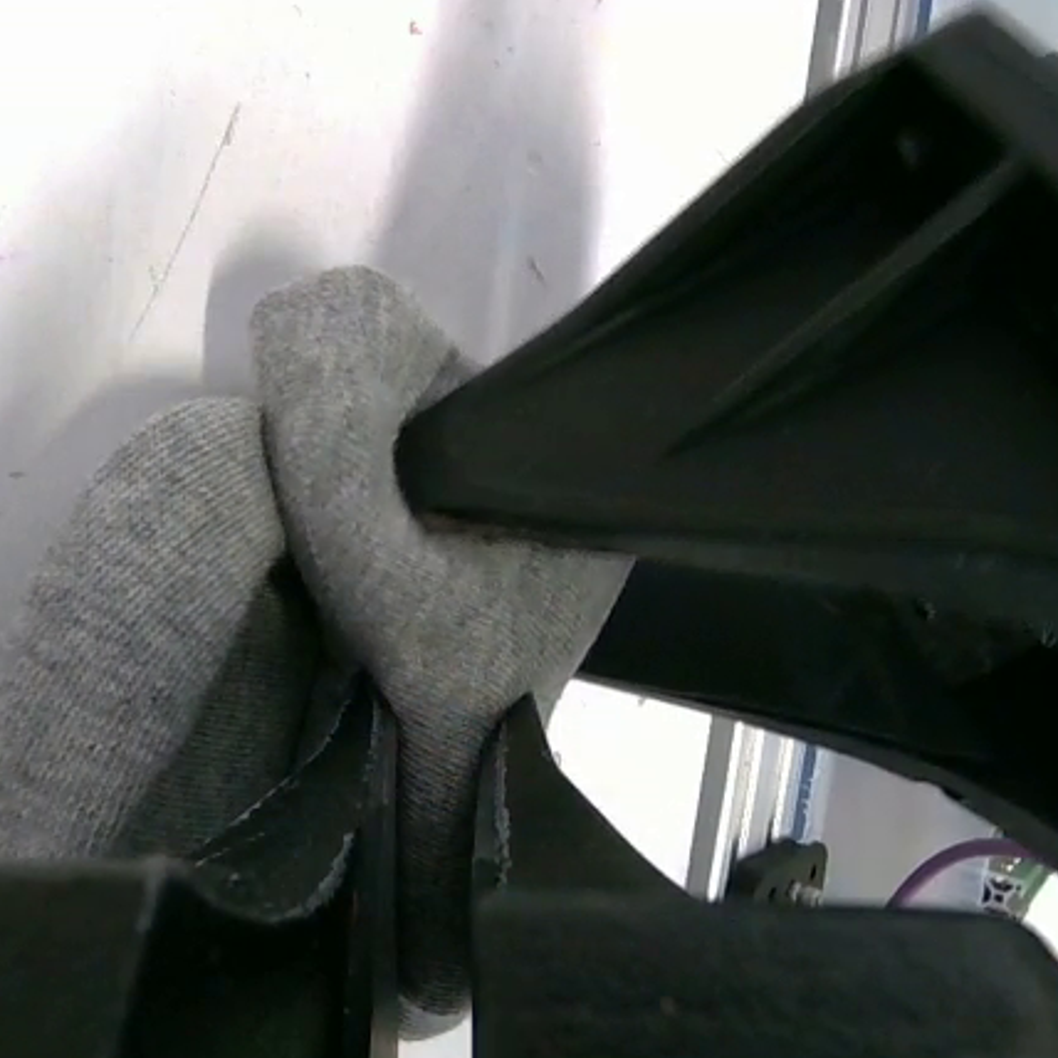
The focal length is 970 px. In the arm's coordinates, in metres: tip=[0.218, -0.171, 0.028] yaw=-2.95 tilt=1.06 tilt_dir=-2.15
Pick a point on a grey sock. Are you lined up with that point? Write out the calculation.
Grey sock: pixel (465, 624)
Spot straight below the gripper: (349, 671)
Offset right in the picture ≈ -0.014 m, ignoring height (the point only appears right of the landing spot because of the viewpoint)
Offset up in the picture ≈ 0.017 m
Picture right, in the arm's axes = (cos(yaw), sin(yaw)) = (cos(-2.95), sin(-2.95)) = (-0.982, -0.190)
Picture up, in the arm's axes = (-sin(yaw), cos(yaw)) = (0.190, -0.982)
Move = offset right × picture right + offset up × picture up = -0.014 × (-0.982, -0.190) + 0.017 × (0.190, -0.982) = (0.017, -0.014) m
New position = tip + move = (0.218, -0.171) + (0.017, -0.014) = (0.235, -0.185) m
Distance to move = √(0.017² + (-0.014)²) = 0.022 m
Lined up (within 0.02 m)? 0.022 ≥ 0.02, so no
